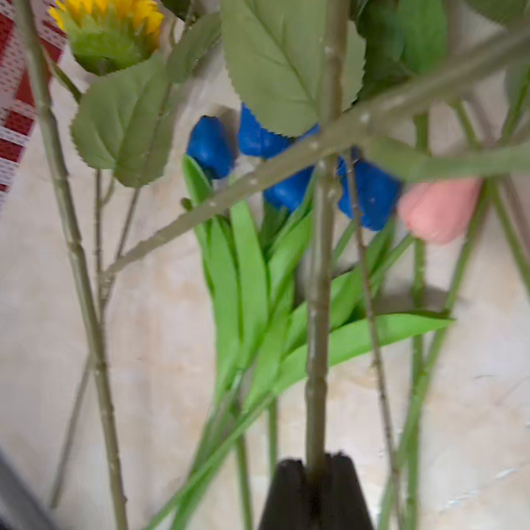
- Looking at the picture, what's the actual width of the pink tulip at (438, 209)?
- 3.7 cm
